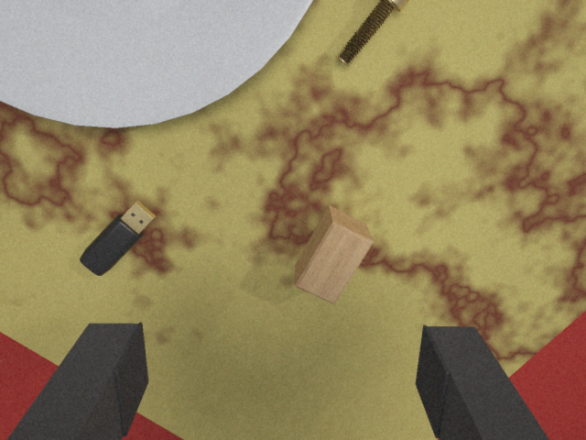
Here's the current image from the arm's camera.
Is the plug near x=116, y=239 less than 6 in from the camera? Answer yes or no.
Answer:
No.
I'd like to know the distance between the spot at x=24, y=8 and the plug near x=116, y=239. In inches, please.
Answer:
Around 4.4 in.
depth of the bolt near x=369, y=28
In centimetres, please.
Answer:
Around 20.7 cm.
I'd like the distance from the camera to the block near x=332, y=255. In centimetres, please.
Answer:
Around 22.4 cm.
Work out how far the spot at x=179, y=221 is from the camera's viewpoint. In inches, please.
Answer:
Around 9.7 in.
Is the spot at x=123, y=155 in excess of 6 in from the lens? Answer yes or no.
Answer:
Yes.
